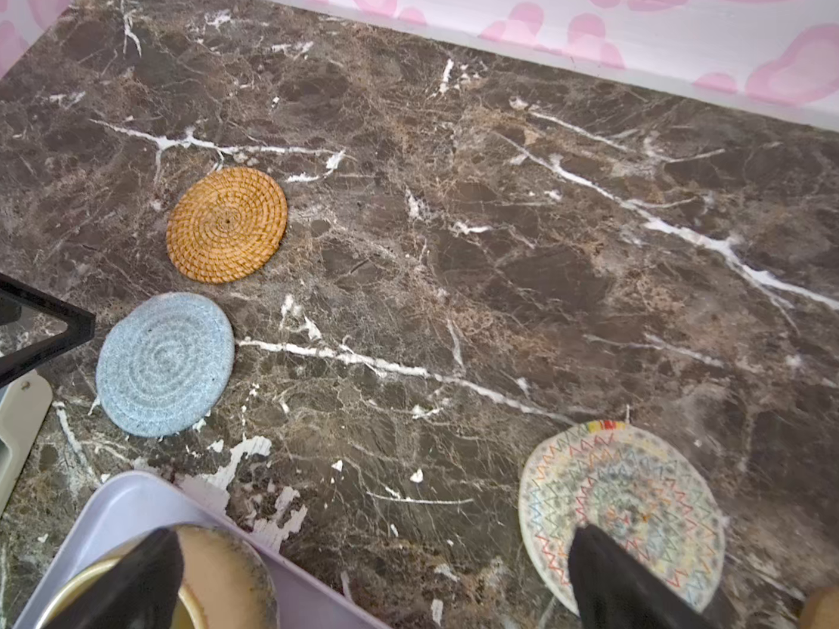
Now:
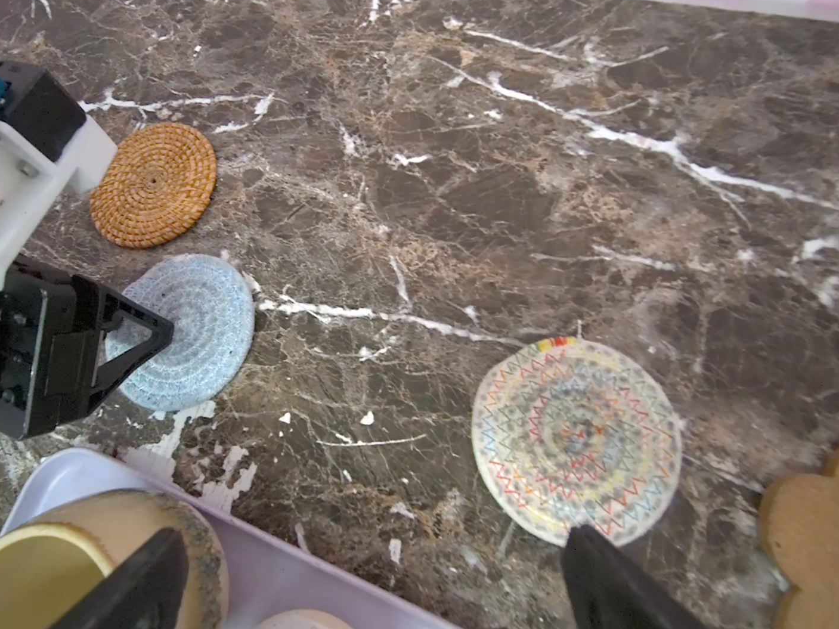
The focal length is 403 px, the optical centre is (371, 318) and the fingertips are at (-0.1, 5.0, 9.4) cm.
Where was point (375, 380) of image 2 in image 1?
[427, 439]
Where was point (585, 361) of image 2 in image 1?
[633, 447]
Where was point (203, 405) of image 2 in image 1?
[259, 443]
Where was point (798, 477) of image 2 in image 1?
out of view
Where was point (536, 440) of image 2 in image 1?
[581, 519]
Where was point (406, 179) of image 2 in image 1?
[466, 247]
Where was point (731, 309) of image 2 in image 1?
[778, 413]
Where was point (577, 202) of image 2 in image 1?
[630, 289]
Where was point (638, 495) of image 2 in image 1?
[680, 588]
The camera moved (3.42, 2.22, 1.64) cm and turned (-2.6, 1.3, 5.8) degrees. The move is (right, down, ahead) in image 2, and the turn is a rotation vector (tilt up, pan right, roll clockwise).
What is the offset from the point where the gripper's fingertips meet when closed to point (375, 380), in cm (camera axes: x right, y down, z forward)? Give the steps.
In image 1: (427, 439)
Lens distortion: small
With the camera's turn undone = (427, 439) rotated by (2.6, -1.3, -5.8) degrees = (428, 413)
Disparity in x = 428 − 375 = 53 px
Pixels from centre = 428 − 371 = 57 px
Depth = (focal length × move right − pixels from centre × move ahead) / disparity = (403 × 3.42 − 57 × 1.64) / 53 = (1378.26 − 93.48) / 53 = 1284.78 / 53 = 24.2 cm
Right of the camera ≈ 0.3 cm
Down from the camera ≈ 3.5 cm
Offset = (right, down, depth) − fingertips = (0.3, 3.5, 24.2) − (-0.1, 5.0, 9.4) = (0.4, -1.5, 14.8) cm
Between the fingers? no
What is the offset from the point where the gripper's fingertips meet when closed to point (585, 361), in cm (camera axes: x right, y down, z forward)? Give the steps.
In image 1: (633, 447)
Lens distortion: small
With the camera's turn undone = (633, 447) rotated by (2.6, -1.3, -5.8) degrees = (628, 400)
Disparity in x = 628 − 585 = 43 px
Pixels from centre = 628 − 371 = 257 px
Depth = (focal length × move right − pixels from centre × move ahead) / disparity = (403 × 3.42 − 257 × 1.64) / 43 = (1378.26 − 421.48) / 43 = 956.78 / 43 = 22.3 cm
Right of the camera ≈ 11.9 cm
Down from the camera ≈ 2.2 cm
Offset = (right, down, depth) − fingertips = (11.9, 2.2, 22.3) − (-0.1, 5.0, 9.4) = (12.0, -2.8, 12.9) cm
Between the fingers? no
